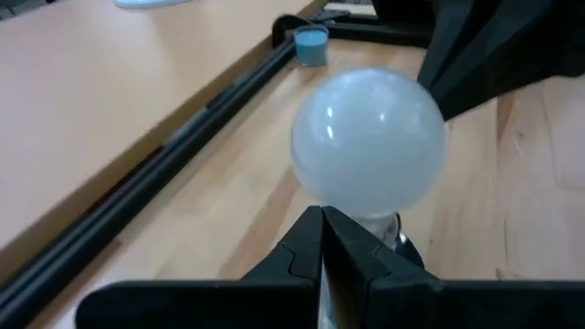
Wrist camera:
What distance lies between the small blue cup and the tips of the gripper (millimeters)? A rough figure will do.
374 mm
